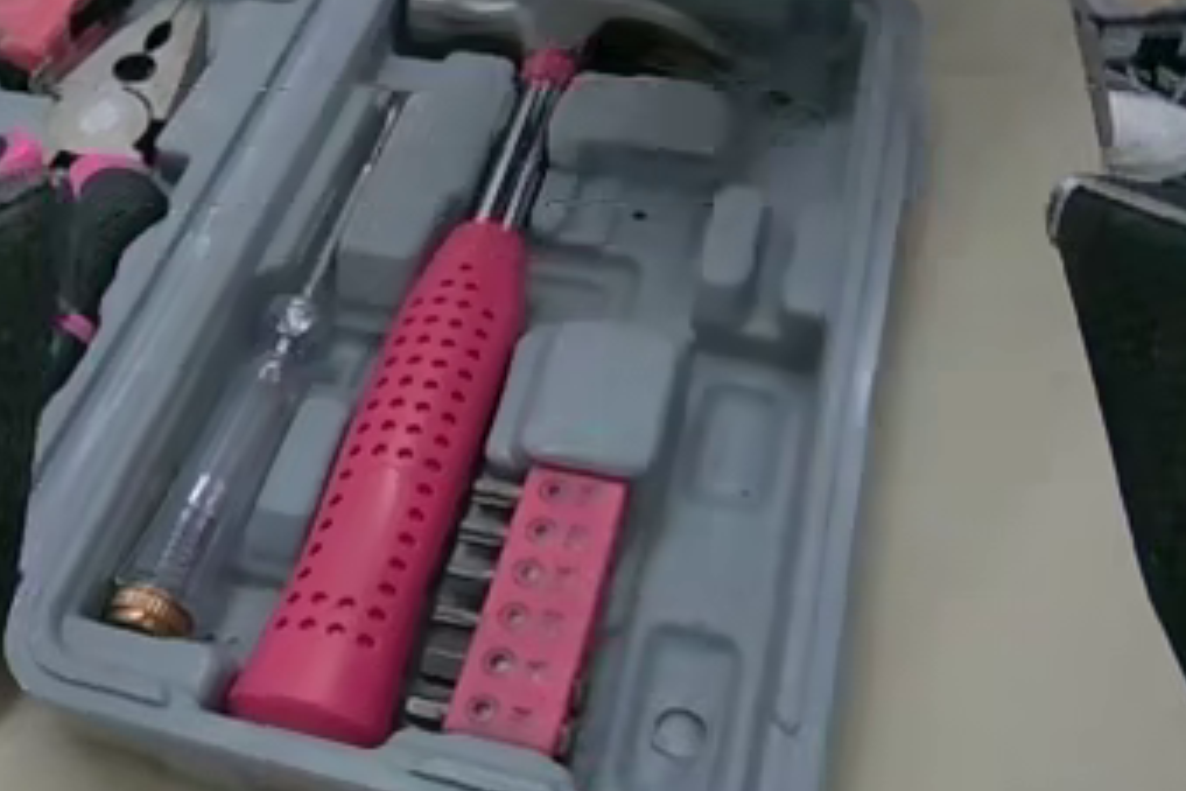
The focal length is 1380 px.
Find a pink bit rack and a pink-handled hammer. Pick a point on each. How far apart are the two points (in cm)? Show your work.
Pink bit rack: pixel (533, 600), depth ≈ 20.3 cm
Pink-handled hammer: pixel (407, 484), depth ≈ 21.3 cm
Gap in the image plane ≈ 2.5 cm
Depth gap = 21.3 - 20.3 = 1.0 cm
Distance = √(gap in the image plane² + depth gap²) = √(2.5² + 1.0²) = 2.7 cm
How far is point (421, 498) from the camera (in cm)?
21.3
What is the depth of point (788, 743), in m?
0.186
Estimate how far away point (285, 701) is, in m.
0.187
